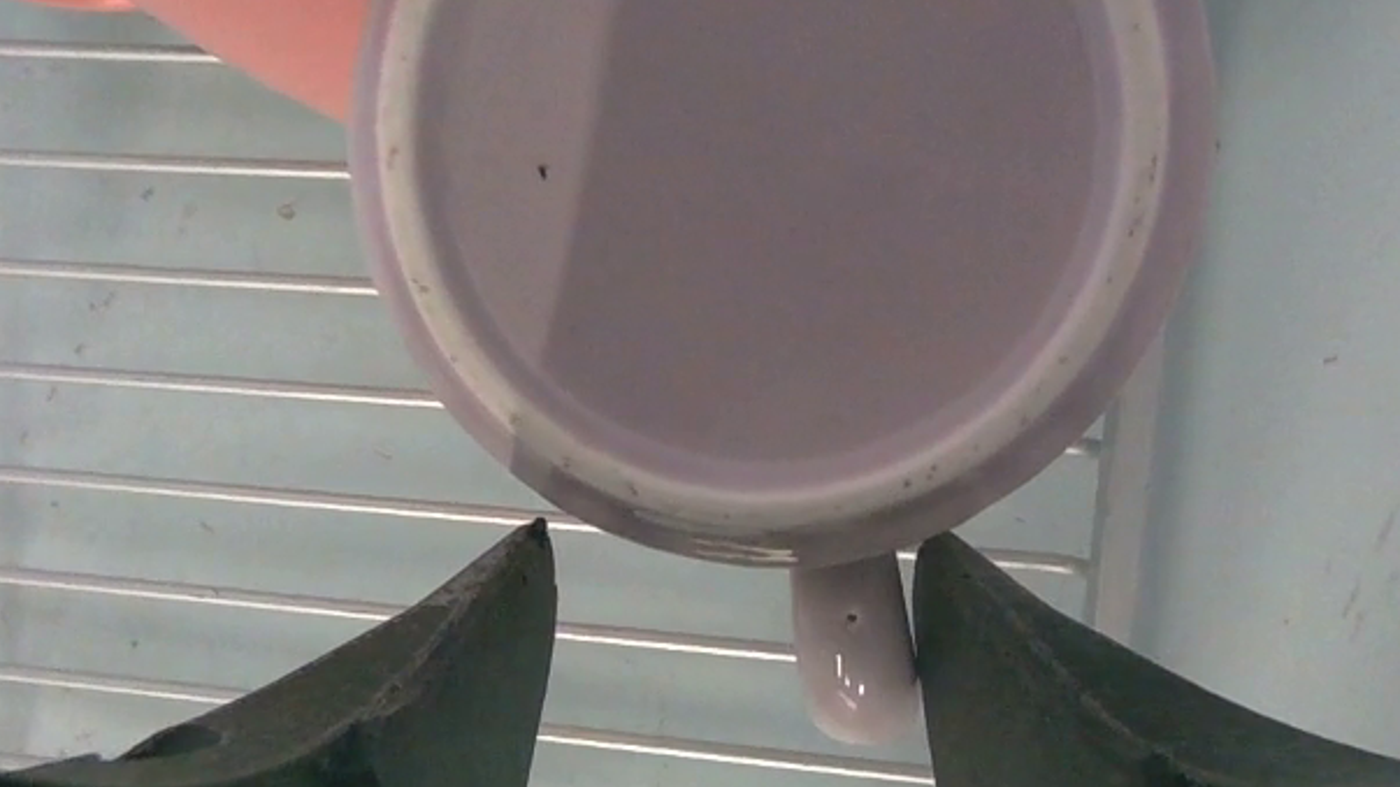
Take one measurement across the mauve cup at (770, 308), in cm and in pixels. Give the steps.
Actual size ≈ 8.3 cm
Endpoints: (393, 308), (1166, 308)
Apparent size = 1166 − 393 = 773 px
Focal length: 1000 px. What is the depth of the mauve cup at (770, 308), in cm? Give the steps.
Distance = focal length × actual size / apparent size = 1000 × 8.3 / 773 = 10.7 cm
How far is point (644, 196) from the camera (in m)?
0.108
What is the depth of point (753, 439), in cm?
10.9
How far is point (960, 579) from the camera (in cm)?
12.1
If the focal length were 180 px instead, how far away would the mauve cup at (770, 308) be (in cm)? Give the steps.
Distance = focal length × actual size / apparent size = 180 × 8.3 / 773 = 1.9 cm
